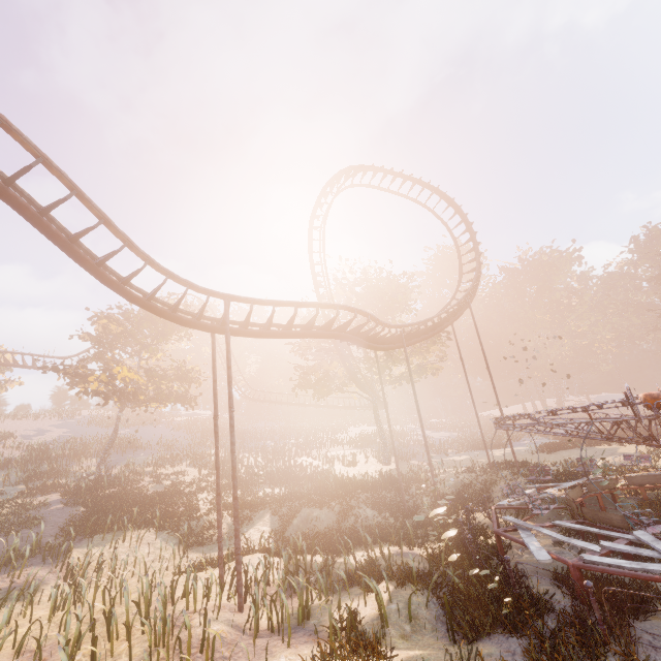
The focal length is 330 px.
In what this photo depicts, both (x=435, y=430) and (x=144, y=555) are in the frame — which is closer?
(x=144, y=555)

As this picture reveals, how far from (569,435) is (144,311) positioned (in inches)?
1324

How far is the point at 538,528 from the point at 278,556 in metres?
9.29

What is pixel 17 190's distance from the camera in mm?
9500

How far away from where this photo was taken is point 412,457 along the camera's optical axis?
109 feet

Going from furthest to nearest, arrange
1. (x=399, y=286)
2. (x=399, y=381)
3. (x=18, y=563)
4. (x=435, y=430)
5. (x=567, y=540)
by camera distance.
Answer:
1. (x=435, y=430)
2. (x=399, y=381)
3. (x=399, y=286)
4. (x=18, y=563)
5. (x=567, y=540)

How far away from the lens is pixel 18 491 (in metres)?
23.9

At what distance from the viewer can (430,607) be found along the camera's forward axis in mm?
8641

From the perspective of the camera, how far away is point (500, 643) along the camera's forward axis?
6699mm

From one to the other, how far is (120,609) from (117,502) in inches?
531

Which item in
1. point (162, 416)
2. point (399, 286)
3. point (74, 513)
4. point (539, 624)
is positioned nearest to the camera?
point (539, 624)

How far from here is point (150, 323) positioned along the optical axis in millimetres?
27828

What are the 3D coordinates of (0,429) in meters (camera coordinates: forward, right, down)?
(38.94, -38.88, 11.62)

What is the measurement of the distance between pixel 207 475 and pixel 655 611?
28.0 m

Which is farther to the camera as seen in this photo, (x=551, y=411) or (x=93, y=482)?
(x=93, y=482)

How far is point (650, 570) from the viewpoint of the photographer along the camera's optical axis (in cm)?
679

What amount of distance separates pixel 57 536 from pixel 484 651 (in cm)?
1904

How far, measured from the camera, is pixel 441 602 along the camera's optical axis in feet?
28.8

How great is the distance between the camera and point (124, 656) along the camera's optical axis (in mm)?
7602

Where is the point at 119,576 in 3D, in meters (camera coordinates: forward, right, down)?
(13.59, -8.68, 10.13)

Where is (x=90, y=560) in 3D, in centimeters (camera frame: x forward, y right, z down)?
(1422, -1033, 989)

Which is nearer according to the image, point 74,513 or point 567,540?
point 567,540

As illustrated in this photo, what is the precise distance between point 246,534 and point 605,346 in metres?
89.0
